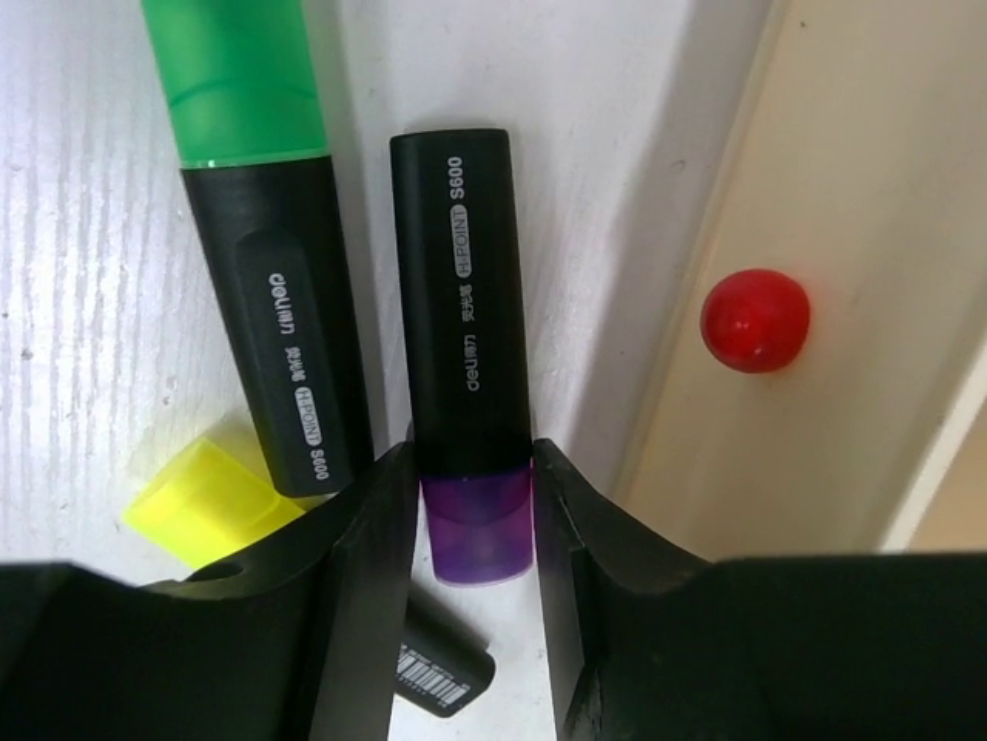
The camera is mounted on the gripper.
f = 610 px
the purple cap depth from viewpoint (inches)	5.6
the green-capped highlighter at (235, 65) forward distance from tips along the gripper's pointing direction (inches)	1.0
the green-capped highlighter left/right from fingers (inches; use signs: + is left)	1.5
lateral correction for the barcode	left
